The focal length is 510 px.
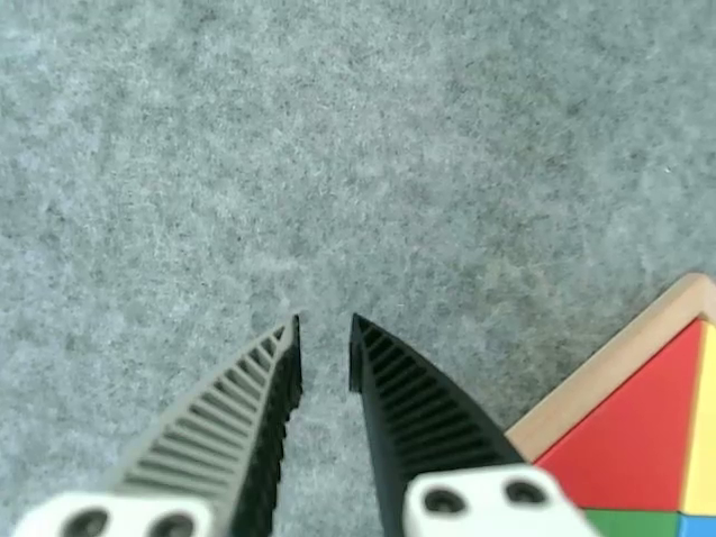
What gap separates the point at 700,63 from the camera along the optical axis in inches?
7.39

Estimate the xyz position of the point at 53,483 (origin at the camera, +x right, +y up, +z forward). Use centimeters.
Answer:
(-9.6, -6.8, 16.0)

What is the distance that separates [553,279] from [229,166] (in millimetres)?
118

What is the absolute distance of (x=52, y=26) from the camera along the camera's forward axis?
0.158m

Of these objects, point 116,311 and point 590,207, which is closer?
point 116,311

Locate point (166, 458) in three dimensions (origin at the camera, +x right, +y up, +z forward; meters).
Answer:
(-0.031, -0.031, 0.082)

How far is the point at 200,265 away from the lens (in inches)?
6.52

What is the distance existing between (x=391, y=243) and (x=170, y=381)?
0.282 feet

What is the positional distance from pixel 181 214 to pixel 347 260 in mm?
56

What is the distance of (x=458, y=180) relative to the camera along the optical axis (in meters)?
0.177

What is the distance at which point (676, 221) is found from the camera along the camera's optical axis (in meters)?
0.188

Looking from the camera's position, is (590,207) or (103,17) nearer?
(103,17)

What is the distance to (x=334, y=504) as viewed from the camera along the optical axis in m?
0.172

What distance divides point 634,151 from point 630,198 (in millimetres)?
17

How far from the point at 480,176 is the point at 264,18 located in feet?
0.294

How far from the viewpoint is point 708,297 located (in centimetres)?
17.9

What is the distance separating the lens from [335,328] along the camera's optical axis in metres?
0.172

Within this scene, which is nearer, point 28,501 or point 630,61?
point 28,501

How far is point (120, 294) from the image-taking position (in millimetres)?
163

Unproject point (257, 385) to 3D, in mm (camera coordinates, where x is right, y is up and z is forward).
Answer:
(-20, -24, 103)
